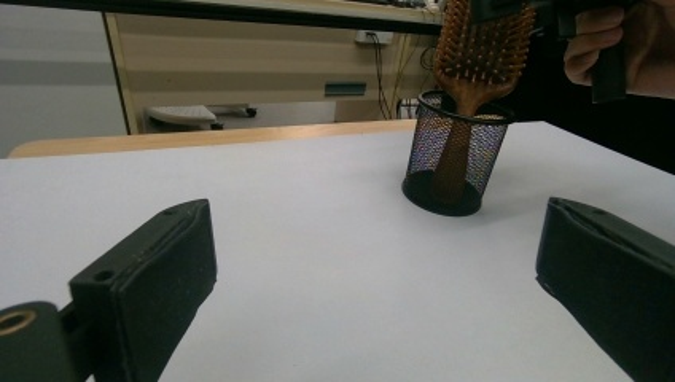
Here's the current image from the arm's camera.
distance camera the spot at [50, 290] approx. 20.9 centimetres
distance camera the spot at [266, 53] approx. 135.4 centimetres
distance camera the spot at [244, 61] approx. 133.9 centimetres
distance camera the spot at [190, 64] approx. 126.5 centimetres
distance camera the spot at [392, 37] approx. 153.3 centimetres
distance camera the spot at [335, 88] approx. 156.4 centimetres
